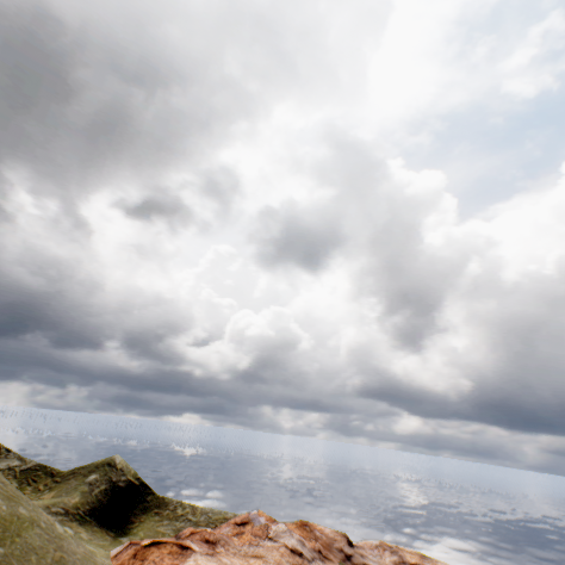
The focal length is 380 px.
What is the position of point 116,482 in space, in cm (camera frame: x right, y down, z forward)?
(-1516, 1809, 3246)

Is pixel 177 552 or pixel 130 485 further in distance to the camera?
pixel 130 485

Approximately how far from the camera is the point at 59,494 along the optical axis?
100 ft

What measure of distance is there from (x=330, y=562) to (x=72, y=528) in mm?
19272

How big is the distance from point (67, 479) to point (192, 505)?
11.9 metres

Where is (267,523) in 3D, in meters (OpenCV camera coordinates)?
(-1.31, 17.84, 27.49)

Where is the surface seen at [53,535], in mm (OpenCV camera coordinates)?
(-10262, 11294, 15659)

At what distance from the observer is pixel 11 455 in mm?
35619

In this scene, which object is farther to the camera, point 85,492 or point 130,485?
point 130,485

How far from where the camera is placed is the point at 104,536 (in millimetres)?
27013

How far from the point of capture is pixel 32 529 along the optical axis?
1474 cm

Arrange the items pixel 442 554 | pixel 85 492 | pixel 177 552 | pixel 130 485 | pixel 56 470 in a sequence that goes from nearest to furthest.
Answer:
pixel 177 552, pixel 85 492, pixel 130 485, pixel 56 470, pixel 442 554

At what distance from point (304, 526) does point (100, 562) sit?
18658 mm

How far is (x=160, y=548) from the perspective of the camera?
19698 mm

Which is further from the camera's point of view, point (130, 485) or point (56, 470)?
point (56, 470)

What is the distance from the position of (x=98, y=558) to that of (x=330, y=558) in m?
18.5

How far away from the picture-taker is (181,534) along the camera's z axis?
23027mm

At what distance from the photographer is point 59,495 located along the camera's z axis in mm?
30371

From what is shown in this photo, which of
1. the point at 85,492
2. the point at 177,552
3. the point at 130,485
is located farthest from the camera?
the point at 130,485

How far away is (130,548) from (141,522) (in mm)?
11268

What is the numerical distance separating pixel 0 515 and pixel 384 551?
111ft

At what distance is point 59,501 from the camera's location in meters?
28.0

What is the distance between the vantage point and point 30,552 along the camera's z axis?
1360 centimetres
